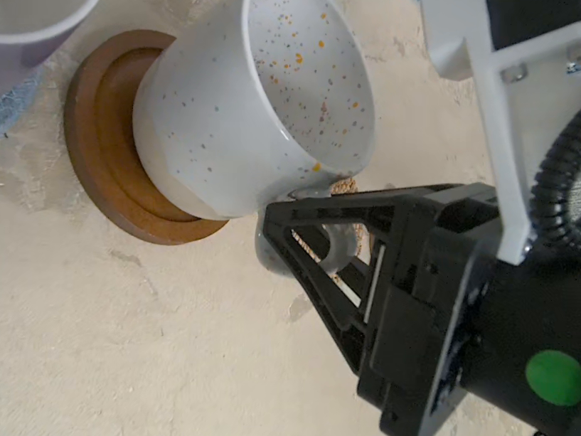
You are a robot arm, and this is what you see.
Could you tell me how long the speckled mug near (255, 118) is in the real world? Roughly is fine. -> 115 mm
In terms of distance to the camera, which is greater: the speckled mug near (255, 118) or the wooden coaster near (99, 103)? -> The wooden coaster
